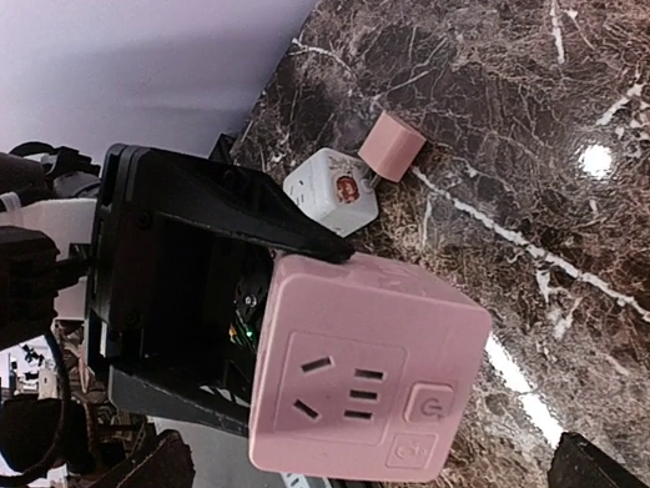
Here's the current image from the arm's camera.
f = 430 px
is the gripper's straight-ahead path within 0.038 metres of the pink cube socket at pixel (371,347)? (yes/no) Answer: Yes.
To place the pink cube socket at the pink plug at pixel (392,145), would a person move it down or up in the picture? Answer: up
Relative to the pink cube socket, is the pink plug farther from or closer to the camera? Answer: farther
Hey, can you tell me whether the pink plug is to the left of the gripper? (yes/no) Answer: No.
